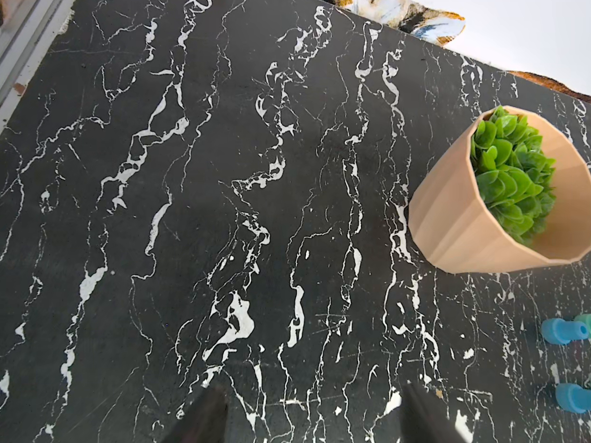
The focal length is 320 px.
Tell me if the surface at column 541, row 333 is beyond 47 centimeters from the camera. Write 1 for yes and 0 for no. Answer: 0
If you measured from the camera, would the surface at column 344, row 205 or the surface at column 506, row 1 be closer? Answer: surface at column 344, row 205
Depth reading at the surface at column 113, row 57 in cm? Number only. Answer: 34.2
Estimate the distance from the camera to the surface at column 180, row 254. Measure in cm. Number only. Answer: 29.4
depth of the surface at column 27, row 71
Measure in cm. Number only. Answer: 32.5
